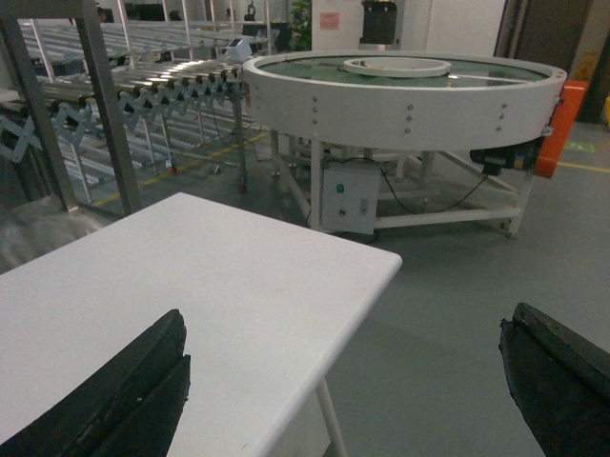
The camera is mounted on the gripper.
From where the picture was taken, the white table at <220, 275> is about 56.9 centimeters away.
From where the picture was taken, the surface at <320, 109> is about 162.9 centimeters away.
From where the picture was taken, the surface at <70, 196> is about 139.0 centimeters away.
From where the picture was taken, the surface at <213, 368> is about 41.8 centimeters away.
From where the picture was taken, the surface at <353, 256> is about 60.7 centimeters away.
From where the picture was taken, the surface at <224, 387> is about 39.6 centimeters away.
